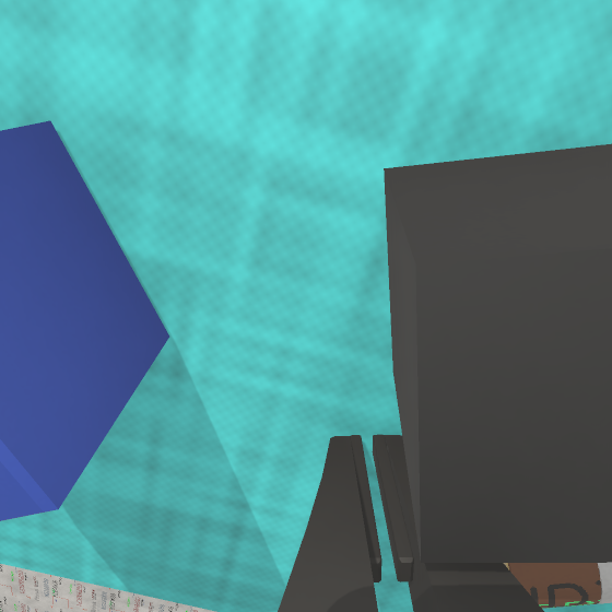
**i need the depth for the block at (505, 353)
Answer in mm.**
Roughly 42 mm from the viewpoint.

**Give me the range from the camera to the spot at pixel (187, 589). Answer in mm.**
131 mm from the camera.

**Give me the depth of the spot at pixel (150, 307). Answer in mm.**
87 mm from the camera.

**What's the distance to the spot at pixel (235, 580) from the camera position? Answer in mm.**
Roughly 128 mm from the viewpoint.

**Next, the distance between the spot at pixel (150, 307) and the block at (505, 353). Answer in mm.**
I'd say 65 mm.

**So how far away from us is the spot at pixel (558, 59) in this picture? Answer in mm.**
65 mm or so.

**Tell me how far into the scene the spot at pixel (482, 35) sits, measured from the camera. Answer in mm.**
It's roughly 65 mm from the lens.

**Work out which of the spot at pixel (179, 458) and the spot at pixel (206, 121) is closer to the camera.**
The spot at pixel (206, 121) is closest.

